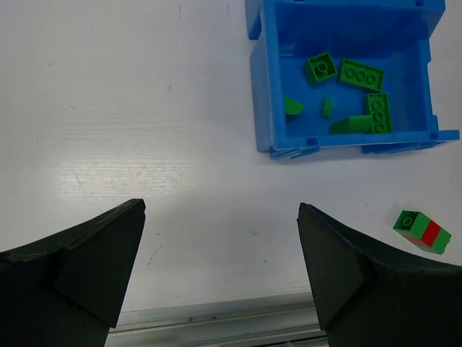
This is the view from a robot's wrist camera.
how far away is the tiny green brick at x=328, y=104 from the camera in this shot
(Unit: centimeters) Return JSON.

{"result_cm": 37.7}

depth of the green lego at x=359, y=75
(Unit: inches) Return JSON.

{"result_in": 15.4}

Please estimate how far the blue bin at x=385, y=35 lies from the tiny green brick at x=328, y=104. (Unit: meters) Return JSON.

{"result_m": 0.103}

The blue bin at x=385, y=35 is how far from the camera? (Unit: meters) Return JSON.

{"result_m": 0.343}

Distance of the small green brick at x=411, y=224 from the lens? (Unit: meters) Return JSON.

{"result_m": 0.373}

